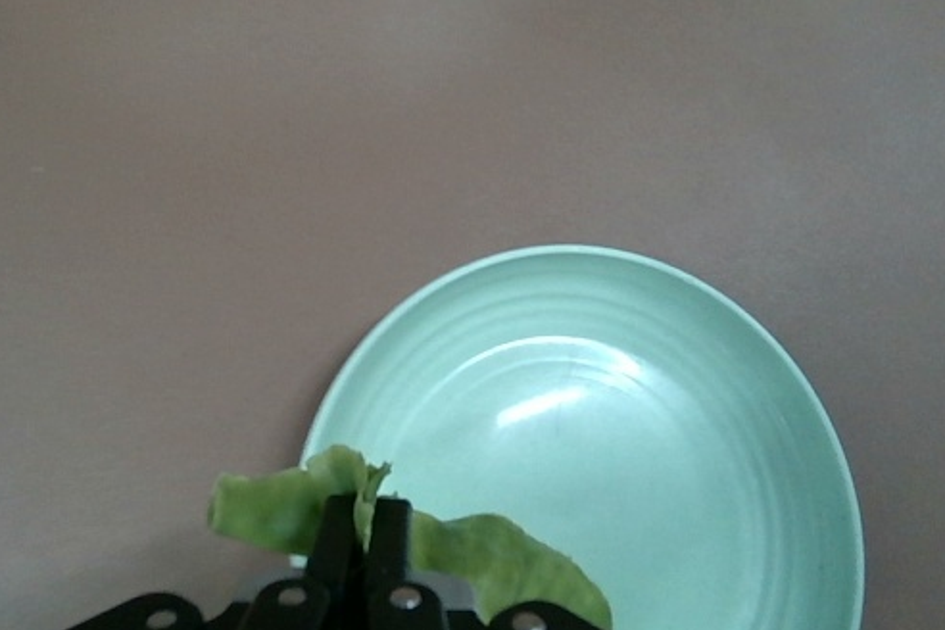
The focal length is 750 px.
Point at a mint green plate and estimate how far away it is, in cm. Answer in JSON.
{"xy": [575, 390], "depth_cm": 28.3}
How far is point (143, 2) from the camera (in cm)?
30.7
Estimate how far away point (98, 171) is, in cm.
28.7
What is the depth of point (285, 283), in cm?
28.6
